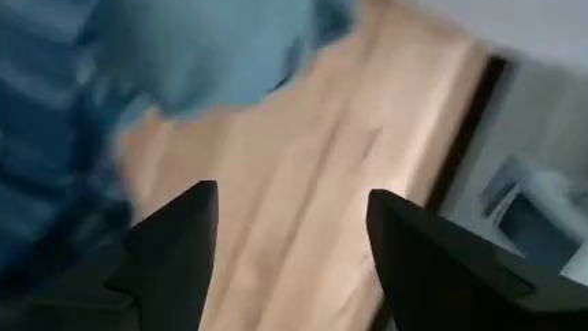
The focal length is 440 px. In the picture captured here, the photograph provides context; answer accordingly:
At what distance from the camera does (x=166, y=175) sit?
0.956ft

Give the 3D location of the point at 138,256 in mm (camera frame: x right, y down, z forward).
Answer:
(-24, 14, 68)

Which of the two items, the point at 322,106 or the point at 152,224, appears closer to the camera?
the point at 152,224

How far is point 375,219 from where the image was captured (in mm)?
110

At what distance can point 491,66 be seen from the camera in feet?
1.403

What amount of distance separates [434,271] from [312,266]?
330 mm

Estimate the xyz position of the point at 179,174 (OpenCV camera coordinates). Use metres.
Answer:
(-0.078, 0.006, 0.297)

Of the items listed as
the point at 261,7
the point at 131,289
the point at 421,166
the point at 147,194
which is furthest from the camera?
the point at 421,166

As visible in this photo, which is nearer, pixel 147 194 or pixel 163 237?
pixel 163 237

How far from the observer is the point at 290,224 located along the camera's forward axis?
372mm

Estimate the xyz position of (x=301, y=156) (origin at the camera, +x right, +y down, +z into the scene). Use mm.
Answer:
(5, -7, 353)

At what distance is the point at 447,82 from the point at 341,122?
0.389 feet

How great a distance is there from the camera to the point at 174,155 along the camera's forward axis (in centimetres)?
29.0

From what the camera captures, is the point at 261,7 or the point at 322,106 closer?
the point at 261,7

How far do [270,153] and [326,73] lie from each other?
0.074 metres

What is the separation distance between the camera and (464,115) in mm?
440

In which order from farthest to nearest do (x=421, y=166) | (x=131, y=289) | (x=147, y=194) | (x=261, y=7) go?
(x=421, y=166) > (x=147, y=194) > (x=261, y=7) > (x=131, y=289)

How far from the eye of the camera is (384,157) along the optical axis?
40.2 cm

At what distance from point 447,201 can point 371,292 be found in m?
0.119

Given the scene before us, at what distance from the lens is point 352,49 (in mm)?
343

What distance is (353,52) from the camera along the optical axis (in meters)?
0.345

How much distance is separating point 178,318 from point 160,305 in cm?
1.2

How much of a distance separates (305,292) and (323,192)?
0.098 m
